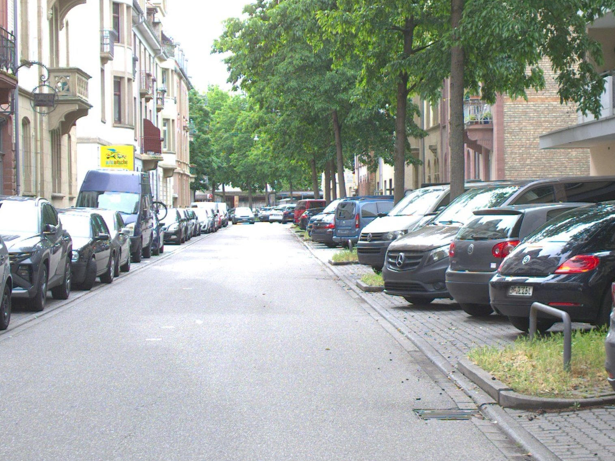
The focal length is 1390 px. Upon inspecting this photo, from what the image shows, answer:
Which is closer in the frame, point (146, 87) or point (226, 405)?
point (226, 405)

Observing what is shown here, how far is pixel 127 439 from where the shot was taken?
29.7 ft

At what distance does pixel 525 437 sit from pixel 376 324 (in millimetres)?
8617

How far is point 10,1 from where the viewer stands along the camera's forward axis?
3472 cm

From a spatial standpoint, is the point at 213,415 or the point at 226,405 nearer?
the point at 213,415

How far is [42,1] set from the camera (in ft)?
130

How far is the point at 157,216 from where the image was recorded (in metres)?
39.7

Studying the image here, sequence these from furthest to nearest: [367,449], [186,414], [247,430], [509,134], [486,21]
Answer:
1. [509,134]
2. [486,21]
3. [186,414]
4. [247,430]
5. [367,449]

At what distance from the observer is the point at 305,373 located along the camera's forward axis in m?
12.7

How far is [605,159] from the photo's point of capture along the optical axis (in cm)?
4087

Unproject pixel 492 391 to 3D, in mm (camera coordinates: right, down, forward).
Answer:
(1486, 1285, 11199)

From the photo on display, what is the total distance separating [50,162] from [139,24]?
22924 mm

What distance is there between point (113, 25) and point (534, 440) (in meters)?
51.2

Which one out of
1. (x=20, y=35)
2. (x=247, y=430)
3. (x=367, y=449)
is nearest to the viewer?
(x=367, y=449)

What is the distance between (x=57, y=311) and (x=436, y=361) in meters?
7.75

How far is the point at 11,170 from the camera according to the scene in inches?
1354

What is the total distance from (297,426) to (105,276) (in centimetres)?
1579

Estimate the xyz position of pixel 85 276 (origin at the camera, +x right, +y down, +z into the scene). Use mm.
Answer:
(-3977, 824, 24915)

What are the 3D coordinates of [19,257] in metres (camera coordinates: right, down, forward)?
(-4.02, 0.37, 19.38)

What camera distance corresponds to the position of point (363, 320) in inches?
731

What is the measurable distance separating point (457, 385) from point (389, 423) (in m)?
2.02

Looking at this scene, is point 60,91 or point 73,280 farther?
point 60,91

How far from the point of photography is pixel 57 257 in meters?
20.3
